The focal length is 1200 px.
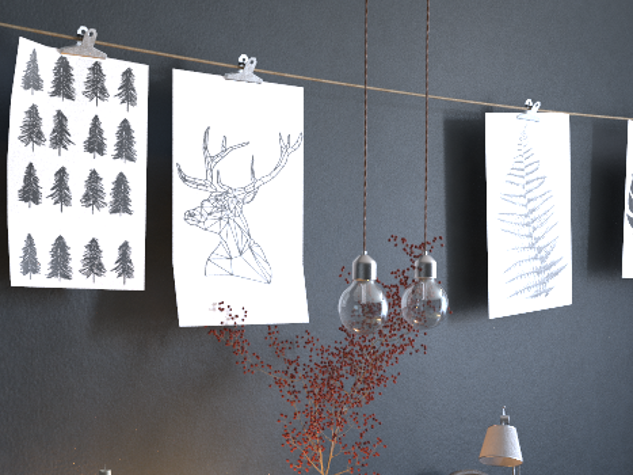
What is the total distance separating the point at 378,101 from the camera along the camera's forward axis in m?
3.70

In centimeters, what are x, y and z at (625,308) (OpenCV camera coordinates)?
(117, 27, 468)

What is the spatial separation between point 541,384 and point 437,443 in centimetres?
59

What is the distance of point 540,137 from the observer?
412 cm

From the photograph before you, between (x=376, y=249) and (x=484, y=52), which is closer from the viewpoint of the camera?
(x=376, y=249)

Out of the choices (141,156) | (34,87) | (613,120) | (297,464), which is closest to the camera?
(34,87)

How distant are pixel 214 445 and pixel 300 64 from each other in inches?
43.5

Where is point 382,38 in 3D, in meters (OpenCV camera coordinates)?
(0.20, -0.60, 3.71)

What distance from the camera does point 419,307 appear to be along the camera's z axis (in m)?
2.83

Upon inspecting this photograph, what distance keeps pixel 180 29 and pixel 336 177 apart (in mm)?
686

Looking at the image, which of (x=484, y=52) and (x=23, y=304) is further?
(x=484, y=52)

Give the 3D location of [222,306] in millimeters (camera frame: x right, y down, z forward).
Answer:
(-243, 178, 3106)

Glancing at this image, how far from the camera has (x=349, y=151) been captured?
142 inches

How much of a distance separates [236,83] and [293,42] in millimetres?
345

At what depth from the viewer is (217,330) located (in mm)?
3241

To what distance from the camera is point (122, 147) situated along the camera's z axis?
115 inches

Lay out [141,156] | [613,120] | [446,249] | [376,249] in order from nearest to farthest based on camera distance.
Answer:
[141,156]
[376,249]
[446,249]
[613,120]

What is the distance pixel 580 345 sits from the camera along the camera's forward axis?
447 cm

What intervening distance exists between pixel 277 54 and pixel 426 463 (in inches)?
54.7

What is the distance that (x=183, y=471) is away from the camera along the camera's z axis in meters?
3.15

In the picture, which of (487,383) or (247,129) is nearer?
(247,129)

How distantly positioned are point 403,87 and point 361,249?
0.53 metres

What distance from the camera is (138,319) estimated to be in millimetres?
3055
